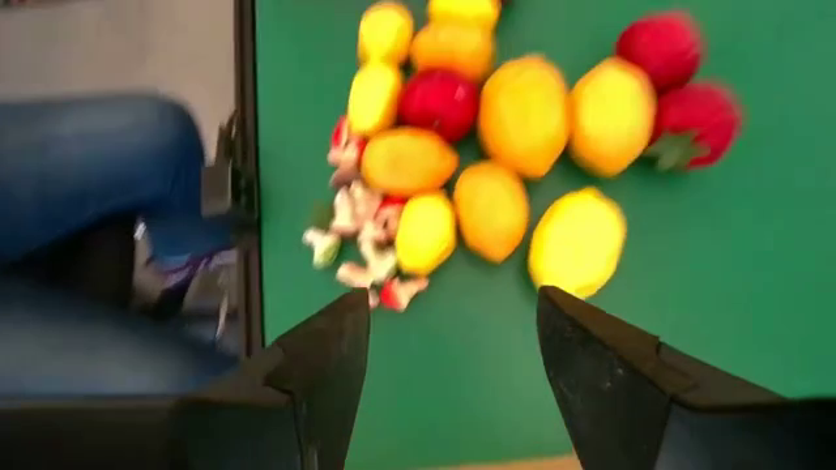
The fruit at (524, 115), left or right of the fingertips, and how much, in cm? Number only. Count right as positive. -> 7.5
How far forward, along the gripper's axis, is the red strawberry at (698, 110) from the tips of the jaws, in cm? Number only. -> 25.9
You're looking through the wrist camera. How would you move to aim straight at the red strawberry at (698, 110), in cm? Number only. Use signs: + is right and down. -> (21.6, -2.9)
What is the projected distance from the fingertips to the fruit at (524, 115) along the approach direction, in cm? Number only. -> 25.5
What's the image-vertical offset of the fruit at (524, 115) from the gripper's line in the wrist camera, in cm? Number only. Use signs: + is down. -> -2.5
